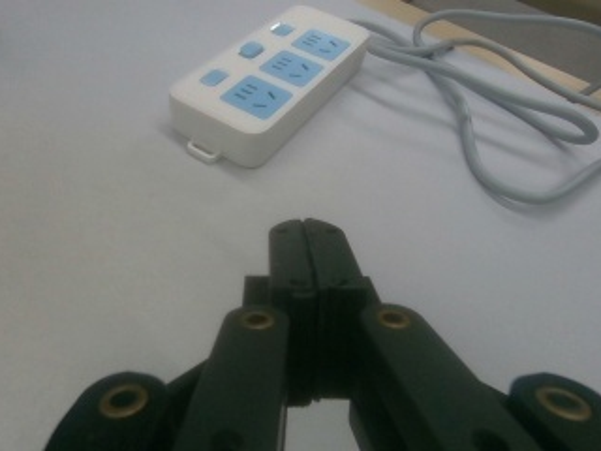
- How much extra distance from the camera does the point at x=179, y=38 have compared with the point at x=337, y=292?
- 25.4 cm
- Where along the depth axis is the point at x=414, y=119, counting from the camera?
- 31.2 cm
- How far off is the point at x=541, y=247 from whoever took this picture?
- 25.1 cm
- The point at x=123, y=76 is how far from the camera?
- 29.2 cm
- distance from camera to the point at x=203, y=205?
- 23.0 cm
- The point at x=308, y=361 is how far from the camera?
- 8.1 cm
